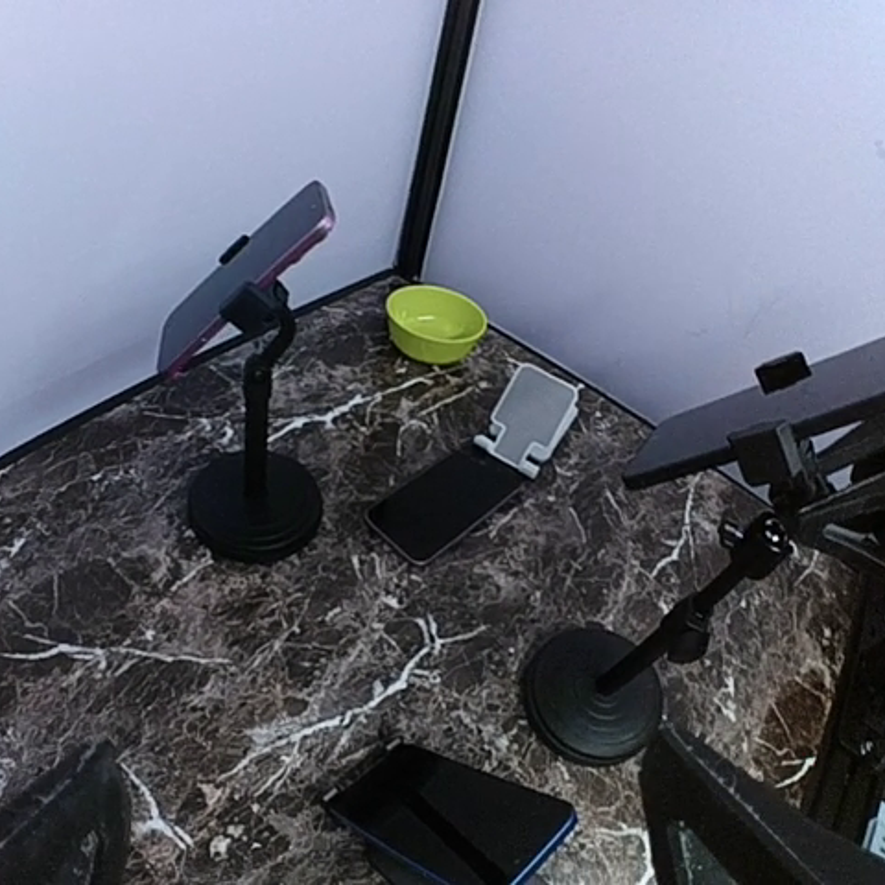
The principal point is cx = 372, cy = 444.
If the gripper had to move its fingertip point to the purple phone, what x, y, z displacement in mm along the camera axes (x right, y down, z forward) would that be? (-42, -182, 251)
